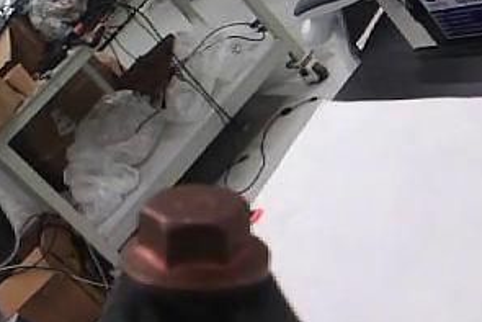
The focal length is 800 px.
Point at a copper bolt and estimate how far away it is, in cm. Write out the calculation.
Position in the image: (191, 242)
Edge pixels: (134, 238), (255, 238)
Span in the image = 255 - 134 = 121 px
Actual span ≈ 1.6 cm
Distance = focal length · actual span / span in the image = 800 · 1.6 / 121 = 10.6 cm
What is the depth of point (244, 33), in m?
3.402
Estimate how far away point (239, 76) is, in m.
3.173
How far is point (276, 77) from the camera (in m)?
3.314
